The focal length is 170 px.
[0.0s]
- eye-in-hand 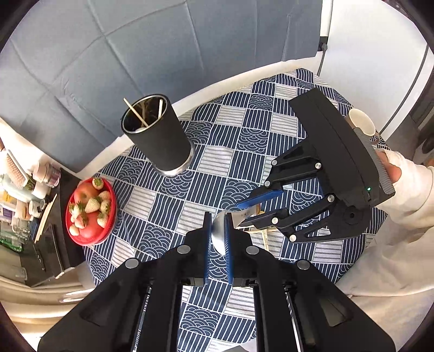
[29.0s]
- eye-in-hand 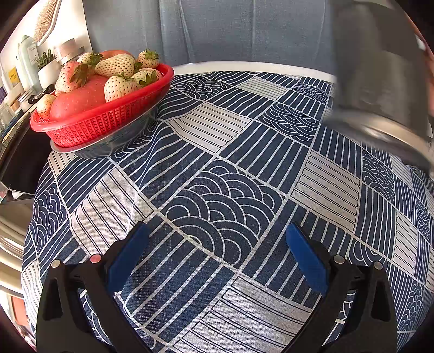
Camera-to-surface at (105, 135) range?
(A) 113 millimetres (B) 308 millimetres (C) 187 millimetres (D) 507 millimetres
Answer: (A) 113 millimetres
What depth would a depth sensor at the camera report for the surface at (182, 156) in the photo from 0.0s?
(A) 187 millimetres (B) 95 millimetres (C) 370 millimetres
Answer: (C) 370 millimetres
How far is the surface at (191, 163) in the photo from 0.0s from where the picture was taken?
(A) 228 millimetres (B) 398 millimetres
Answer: (B) 398 millimetres
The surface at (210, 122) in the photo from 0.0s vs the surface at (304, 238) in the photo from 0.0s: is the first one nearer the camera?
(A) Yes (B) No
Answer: (B) No
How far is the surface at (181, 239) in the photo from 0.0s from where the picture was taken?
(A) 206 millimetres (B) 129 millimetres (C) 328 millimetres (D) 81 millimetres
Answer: (C) 328 millimetres
